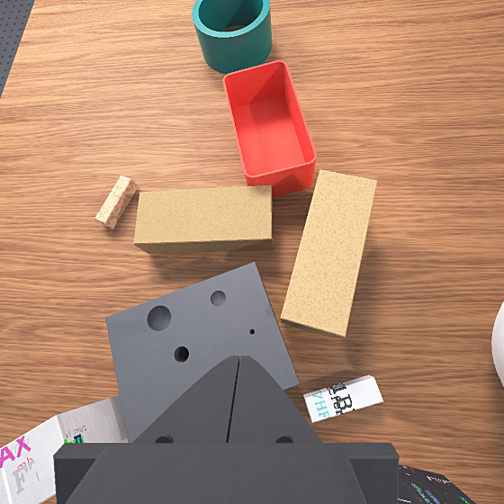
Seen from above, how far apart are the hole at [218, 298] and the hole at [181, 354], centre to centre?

Approx. 52 mm

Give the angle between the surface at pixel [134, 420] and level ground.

Approx. 0°

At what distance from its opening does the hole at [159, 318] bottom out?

Approx. 10 mm

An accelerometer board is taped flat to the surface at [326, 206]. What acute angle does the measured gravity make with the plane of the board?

Approx. 90°

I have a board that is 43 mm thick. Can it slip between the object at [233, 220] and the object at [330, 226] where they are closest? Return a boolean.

False

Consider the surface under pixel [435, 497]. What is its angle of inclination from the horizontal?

Approx. 90°

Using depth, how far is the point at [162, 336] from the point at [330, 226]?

Approx. 162 mm

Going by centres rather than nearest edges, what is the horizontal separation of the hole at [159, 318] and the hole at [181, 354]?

Approx. 35 mm

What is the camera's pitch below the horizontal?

Approx. 72°

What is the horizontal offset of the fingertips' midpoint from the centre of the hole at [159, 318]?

Approx. 83 mm

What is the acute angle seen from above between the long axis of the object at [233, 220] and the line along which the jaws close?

Approx. 1°

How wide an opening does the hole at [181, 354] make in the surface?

Approx. 12 mm

